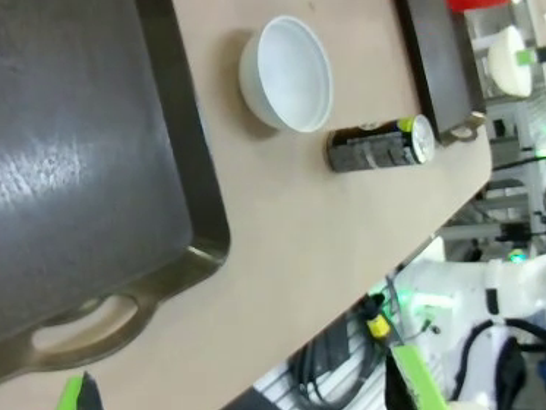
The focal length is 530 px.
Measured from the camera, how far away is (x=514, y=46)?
810 mm

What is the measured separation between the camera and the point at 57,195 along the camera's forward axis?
0.345m

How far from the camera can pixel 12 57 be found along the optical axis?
318 millimetres

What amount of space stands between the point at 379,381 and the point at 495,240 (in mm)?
2295

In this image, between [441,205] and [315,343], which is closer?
[315,343]

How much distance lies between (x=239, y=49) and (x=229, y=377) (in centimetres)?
31.0

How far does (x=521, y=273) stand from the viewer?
36.47 inches

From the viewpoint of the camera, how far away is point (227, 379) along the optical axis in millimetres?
462

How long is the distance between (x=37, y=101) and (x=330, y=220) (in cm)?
36.0

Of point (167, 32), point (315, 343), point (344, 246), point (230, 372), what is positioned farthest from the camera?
point (315, 343)

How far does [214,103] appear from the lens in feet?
1.544

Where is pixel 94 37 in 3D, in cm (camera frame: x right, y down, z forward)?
(-13.4, -12.6, 37.1)

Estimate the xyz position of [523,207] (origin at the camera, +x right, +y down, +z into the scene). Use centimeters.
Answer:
(137.2, 2.9, 269.5)

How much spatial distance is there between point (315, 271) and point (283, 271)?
0.056 metres

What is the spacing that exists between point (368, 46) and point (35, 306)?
1.826 feet

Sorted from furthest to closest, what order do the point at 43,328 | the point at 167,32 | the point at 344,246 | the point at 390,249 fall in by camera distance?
the point at 390,249 > the point at 344,246 > the point at 167,32 > the point at 43,328

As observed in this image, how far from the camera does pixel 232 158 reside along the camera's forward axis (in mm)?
484

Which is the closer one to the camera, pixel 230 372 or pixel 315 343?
pixel 230 372

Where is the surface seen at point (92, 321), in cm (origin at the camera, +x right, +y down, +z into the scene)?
(-12.7, 8.5, 35.9)

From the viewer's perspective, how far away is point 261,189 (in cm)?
51.3

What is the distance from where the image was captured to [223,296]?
1.525ft

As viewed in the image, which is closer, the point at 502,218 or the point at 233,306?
the point at 233,306

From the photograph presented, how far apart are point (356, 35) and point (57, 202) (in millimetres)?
485
